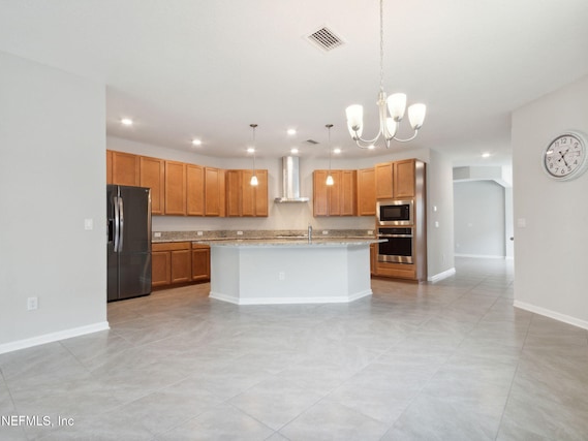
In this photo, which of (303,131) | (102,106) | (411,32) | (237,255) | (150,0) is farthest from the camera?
(303,131)

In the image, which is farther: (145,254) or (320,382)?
(145,254)

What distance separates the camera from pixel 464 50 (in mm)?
2809

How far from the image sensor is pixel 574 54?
9.57 feet

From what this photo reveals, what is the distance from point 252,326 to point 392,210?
3.98 m

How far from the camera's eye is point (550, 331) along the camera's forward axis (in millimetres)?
3252

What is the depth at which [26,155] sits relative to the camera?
286 centimetres

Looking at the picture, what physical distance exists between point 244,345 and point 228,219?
15.2ft

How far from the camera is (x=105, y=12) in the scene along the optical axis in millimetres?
2269

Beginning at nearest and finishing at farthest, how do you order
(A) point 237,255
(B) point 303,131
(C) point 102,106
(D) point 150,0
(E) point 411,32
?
1. (D) point 150,0
2. (E) point 411,32
3. (C) point 102,106
4. (A) point 237,255
5. (B) point 303,131

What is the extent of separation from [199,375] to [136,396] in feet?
1.41

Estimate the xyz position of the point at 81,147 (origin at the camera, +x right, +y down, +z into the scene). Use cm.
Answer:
(-219, -75, 321)

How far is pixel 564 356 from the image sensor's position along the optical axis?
2.61m

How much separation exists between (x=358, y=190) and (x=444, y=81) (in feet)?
12.5

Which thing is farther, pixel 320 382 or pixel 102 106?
pixel 102 106

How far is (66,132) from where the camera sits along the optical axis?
3.11 m

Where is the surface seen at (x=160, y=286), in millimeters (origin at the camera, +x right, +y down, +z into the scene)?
(-2315, 1148, 5437)

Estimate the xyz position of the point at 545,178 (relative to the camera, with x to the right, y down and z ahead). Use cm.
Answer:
(300, -51, 381)

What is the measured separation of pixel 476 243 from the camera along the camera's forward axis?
35.0ft

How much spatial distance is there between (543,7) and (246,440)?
338 centimetres

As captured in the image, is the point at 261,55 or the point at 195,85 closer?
the point at 261,55

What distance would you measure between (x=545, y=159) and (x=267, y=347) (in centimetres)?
386

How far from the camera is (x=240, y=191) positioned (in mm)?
6889
